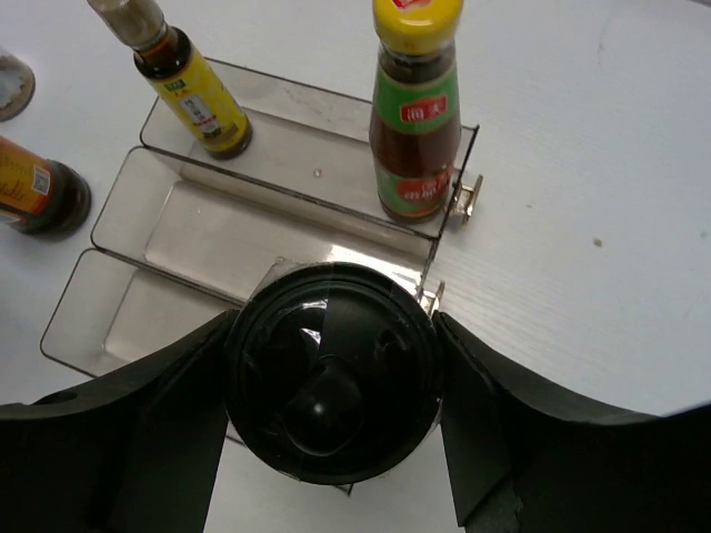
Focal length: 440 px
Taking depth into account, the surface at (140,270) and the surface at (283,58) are 8.6 inches apart.
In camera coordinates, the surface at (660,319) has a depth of 11.9 inches.
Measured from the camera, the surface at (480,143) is 13.4 inches away.
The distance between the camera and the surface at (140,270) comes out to 13.9 inches.
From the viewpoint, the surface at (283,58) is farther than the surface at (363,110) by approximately 2.6 inches.
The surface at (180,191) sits 14.3 inches from the camera.
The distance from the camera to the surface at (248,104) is 14.3 inches.
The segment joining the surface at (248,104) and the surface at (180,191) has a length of 3.6 inches.
